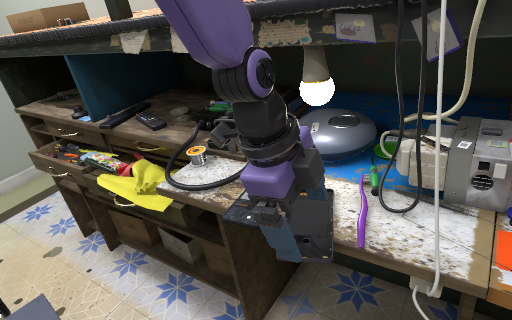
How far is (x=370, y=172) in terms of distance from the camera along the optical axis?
1.979 ft

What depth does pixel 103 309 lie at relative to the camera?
1424 millimetres

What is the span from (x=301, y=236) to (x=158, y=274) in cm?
125.5

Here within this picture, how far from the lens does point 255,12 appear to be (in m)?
0.553

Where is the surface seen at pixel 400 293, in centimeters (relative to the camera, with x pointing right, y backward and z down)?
(55.2, -126.0, 51.0)

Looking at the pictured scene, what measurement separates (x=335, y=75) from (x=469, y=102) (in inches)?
14.56

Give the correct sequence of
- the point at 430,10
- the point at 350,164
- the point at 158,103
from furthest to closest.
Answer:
the point at 158,103
the point at 350,164
the point at 430,10

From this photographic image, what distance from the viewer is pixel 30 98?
156.3 centimetres

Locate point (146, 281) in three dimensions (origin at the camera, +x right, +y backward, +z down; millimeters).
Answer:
(-506, -1526, 562)

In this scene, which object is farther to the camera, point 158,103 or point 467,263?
point 158,103

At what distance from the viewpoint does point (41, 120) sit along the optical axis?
161.5 centimetres

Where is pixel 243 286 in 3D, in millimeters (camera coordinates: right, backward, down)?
(-42, -1106, 424)

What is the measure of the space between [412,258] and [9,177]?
3.035 m

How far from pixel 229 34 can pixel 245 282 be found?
986 millimetres

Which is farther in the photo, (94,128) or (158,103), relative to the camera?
(158,103)

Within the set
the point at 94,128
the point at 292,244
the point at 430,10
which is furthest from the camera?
the point at 94,128

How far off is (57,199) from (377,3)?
8.293ft

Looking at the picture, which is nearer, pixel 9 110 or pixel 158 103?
pixel 158 103

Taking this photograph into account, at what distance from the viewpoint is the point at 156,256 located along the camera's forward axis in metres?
1.546

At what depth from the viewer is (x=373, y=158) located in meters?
0.658

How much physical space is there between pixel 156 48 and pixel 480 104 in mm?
778

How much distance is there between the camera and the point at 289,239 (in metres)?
0.381

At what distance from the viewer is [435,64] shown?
856 mm
